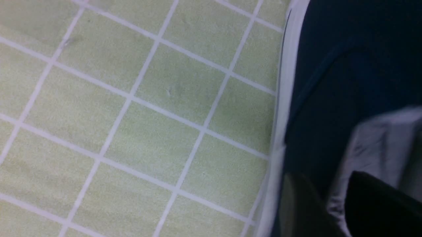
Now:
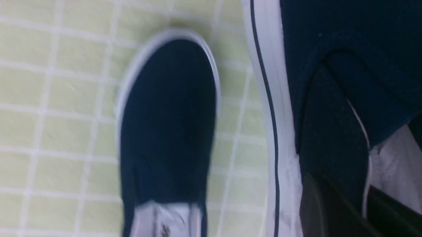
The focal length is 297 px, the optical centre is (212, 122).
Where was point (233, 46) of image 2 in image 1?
out of view
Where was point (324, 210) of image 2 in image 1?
on the gripper
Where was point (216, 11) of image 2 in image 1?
out of view
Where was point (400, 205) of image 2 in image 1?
on the gripper
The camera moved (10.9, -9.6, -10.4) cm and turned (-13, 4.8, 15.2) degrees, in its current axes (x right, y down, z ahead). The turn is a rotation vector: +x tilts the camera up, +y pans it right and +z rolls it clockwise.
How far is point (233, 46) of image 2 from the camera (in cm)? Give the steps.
In image 1: out of view, so can't triangulate
Depth by eye: about 30.7 cm
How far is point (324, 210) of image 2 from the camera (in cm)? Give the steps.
In image 1: it moves with the camera, so can't triangulate
Depth by eye: about 8.7 cm
